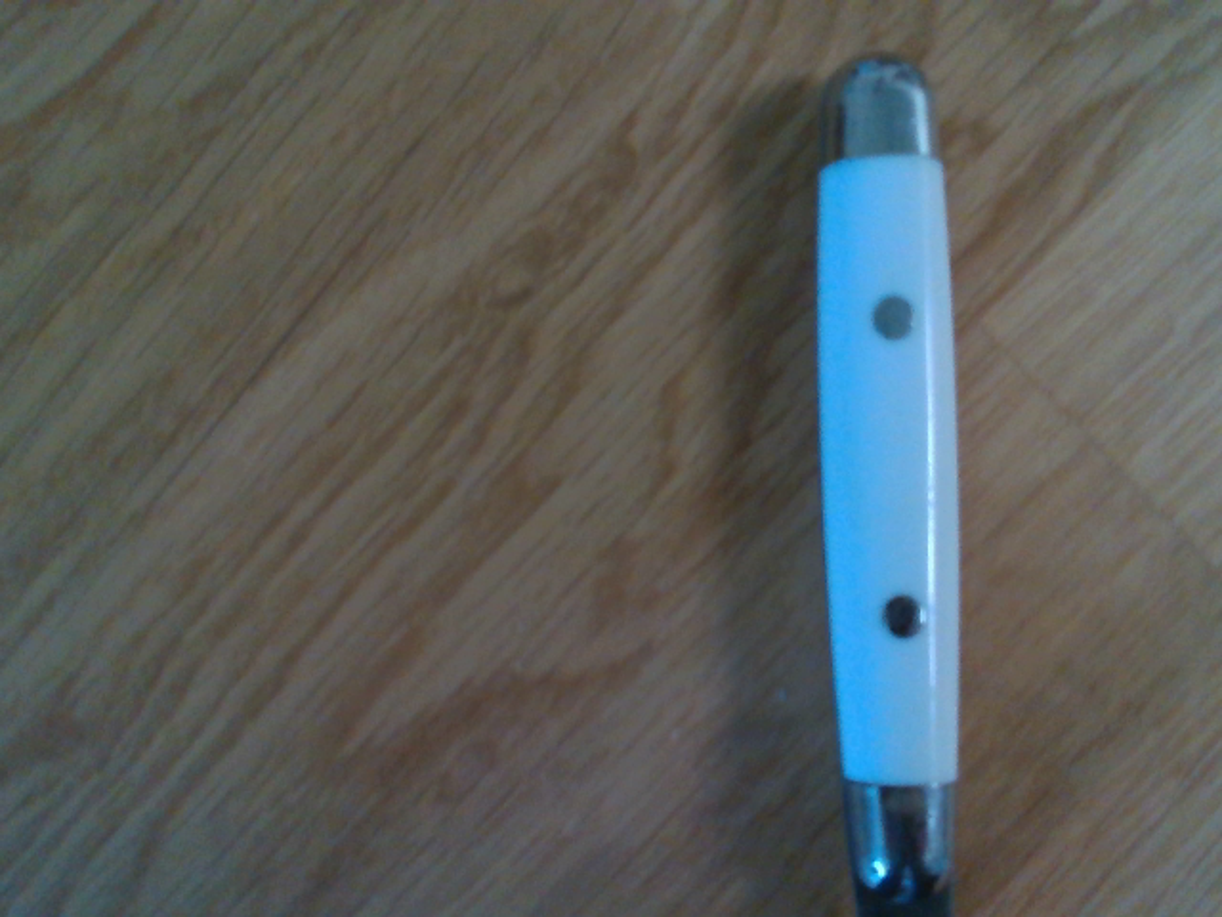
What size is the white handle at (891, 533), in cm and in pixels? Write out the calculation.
True size ≈ 7.3 cm
Opposite edges: (879, 157), (899, 784)
Size in the image = sqrt((899 - 879)^2 + (784 - 157)^2) = 627 px
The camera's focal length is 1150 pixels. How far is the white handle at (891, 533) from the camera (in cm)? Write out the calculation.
Depth = focal length * true size / size in the image = 1150 * 7.3 / 627 = 13.4 cm
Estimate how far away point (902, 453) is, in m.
0.14
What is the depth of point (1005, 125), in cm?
15.2
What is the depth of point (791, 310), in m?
0.15
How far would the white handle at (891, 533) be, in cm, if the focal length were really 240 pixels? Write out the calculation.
Depth = focal length * true size / size in the image = 240 * 7.3 / 627 = 2.8 cm
